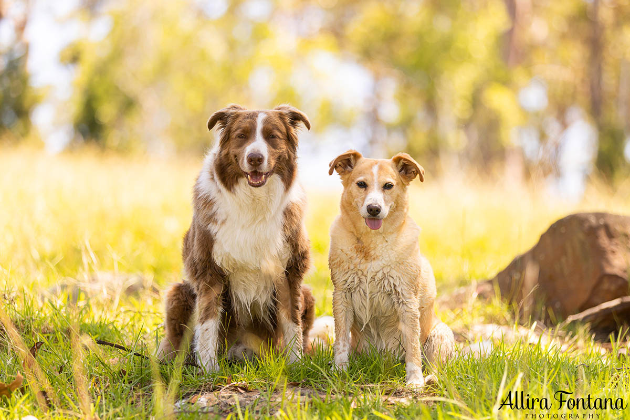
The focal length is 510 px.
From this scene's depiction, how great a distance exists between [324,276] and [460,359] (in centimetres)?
379

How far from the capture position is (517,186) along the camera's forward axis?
40.3ft

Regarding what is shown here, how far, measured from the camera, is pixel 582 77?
2803 centimetres

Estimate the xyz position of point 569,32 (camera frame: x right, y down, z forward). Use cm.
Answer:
(1404, -978, 2797)

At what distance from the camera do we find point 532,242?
8531 mm

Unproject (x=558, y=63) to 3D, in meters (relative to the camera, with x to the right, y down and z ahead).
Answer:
(13.69, -8.21, 28.45)

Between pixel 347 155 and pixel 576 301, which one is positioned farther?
pixel 576 301

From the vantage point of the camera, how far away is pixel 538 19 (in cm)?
2712

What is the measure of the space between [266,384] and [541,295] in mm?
3732

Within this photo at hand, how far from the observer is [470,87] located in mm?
21156

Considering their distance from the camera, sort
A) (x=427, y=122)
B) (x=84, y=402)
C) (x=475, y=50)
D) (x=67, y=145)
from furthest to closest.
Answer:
(x=427, y=122), (x=475, y=50), (x=67, y=145), (x=84, y=402)

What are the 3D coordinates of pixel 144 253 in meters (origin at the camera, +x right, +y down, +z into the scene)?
(-2.52, 0.65, 7.49)

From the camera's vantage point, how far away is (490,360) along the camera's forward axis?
11.7 ft

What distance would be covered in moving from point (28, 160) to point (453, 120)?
1724cm

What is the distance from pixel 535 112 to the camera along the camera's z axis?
25.9m

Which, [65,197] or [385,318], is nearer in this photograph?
[385,318]

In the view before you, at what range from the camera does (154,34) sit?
24.3 meters

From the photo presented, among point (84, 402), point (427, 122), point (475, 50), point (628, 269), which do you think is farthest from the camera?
point (427, 122)

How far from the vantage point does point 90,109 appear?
1814cm

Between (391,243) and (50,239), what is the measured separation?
5411 mm

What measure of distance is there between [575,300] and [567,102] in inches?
1138

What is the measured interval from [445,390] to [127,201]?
288 inches

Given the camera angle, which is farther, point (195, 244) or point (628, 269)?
point (628, 269)
